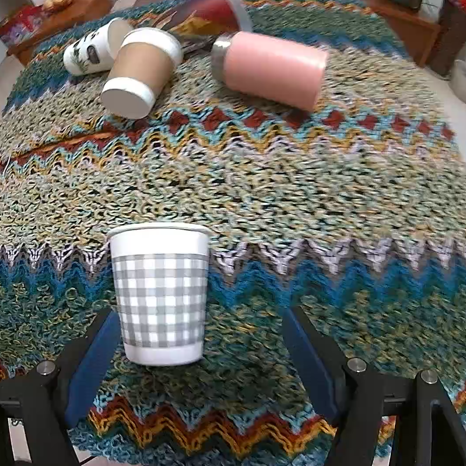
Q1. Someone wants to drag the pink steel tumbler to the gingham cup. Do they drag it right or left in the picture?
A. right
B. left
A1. B

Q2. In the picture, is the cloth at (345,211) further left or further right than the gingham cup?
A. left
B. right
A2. B

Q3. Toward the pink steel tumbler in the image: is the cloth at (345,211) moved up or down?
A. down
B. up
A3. B

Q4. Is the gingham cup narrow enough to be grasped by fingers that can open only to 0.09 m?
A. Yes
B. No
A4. A

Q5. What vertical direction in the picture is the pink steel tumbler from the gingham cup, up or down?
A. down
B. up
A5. B

